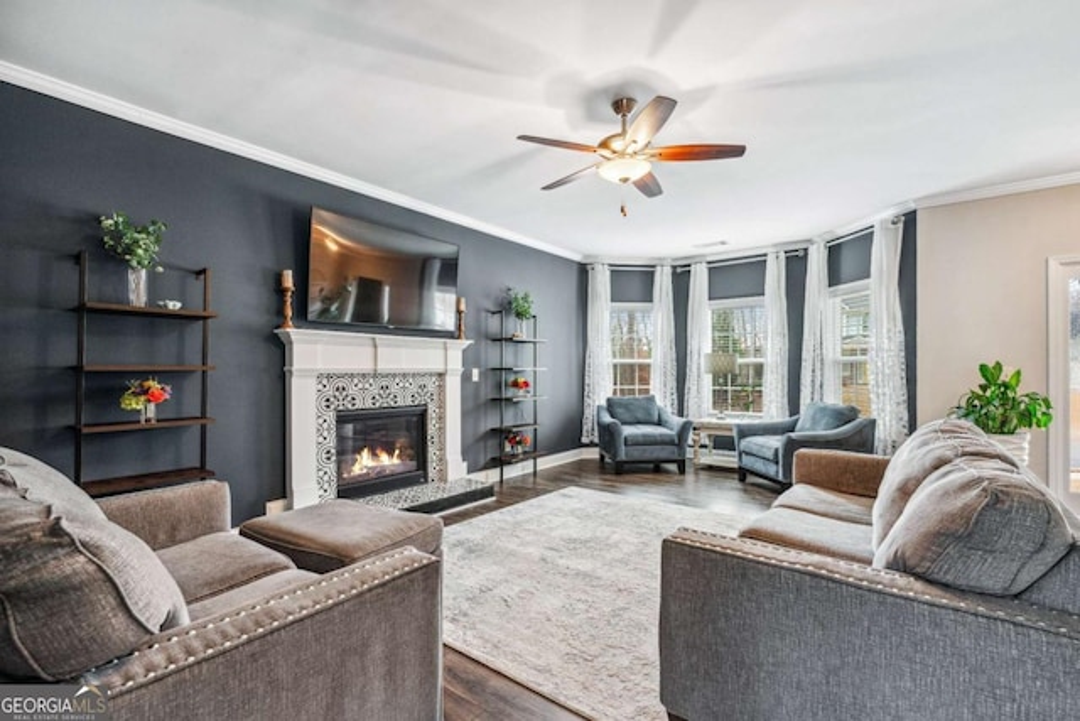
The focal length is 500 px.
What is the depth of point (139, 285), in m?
2.820
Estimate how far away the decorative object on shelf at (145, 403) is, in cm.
279.9
